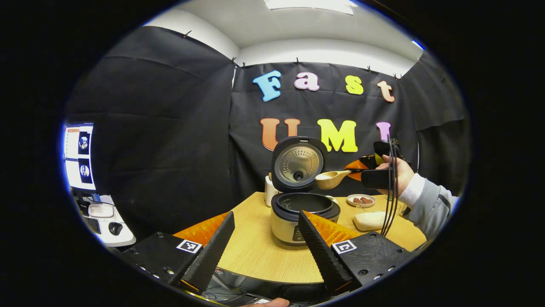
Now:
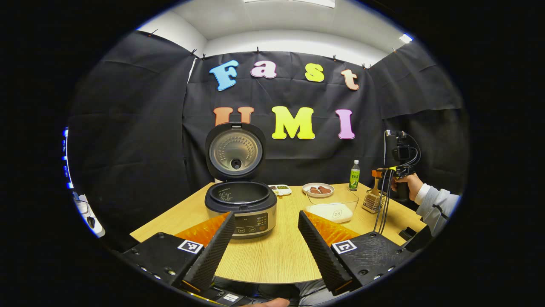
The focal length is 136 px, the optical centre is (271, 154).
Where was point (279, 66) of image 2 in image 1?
[320, 78]
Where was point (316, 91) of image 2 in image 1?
[357, 104]
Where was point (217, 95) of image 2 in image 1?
[263, 105]
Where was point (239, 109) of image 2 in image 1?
[286, 121]
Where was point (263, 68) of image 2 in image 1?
[306, 80]
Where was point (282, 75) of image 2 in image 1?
[324, 88]
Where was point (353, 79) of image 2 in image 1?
[388, 91]
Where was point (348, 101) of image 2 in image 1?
[387, 114]
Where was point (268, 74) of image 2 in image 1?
[312, 87]
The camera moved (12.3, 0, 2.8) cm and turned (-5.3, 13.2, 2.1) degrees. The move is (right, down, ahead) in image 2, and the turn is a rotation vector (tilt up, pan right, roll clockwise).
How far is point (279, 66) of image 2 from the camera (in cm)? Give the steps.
In image 1: (320, 78)
Lens distortion: too large to triangulate
Depth by eye ≈ 99.2 cm
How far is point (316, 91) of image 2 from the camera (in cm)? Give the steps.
In image 1: (357, 104)
Lens distortion: too large to triangulate
Depth by eye ≈ 104.1 cm
